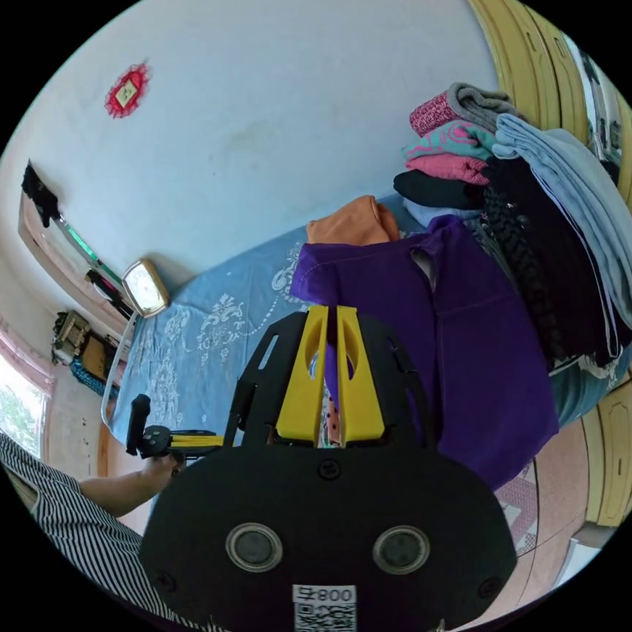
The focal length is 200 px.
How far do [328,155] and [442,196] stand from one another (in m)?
0.518

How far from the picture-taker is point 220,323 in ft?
2.797

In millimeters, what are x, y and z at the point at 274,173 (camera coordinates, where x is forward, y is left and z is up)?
(777, 196, 634)

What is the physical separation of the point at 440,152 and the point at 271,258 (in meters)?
0.828

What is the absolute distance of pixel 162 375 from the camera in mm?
860

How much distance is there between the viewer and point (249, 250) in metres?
1.093

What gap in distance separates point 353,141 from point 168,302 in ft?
4.755

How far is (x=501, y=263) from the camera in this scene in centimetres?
34.8

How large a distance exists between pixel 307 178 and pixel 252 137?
0.310m

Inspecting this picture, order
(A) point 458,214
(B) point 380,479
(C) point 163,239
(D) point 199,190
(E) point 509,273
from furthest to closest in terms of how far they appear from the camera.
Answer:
(C) point 163,239 > (D) point 199,190 > (A) point 458,214 > (E) point 509,273 > (B) point 380,479

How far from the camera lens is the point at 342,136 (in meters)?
0.636

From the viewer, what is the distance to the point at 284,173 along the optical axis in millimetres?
775

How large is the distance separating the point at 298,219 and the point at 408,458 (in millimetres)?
1071

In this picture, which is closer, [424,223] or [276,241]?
[424,223]

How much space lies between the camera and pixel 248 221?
0.972 meters

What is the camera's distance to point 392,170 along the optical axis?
2.418 ft

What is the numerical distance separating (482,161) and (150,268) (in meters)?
1.720

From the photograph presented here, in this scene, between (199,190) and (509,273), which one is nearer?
(509,273)

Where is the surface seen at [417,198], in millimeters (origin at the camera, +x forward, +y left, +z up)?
(599, -358, 421)

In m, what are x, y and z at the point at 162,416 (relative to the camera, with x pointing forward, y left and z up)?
(0.709, 0.695, -0.447)

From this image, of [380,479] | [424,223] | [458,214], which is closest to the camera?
[380,479]

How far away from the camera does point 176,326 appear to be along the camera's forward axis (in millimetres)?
1027

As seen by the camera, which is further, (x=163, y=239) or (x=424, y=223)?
(x=163, y=239)
